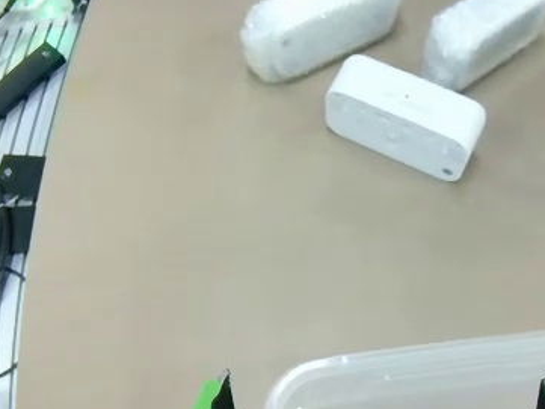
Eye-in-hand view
(1) Depth reading at point <177, 391>?
Solution: 16.4in or so.
(2) Is it more than 10in from the camera to point <429, 6>? Answer yes or no.
Solution: yes
(3) If you stretched a string from point <289, 97> straight to point <429, 6>, how long would it be?
Solution: Roughly 8.3in.
(4) Give me the range from the camera to point <277, 49>.
Solution: Maybe 19.7in.
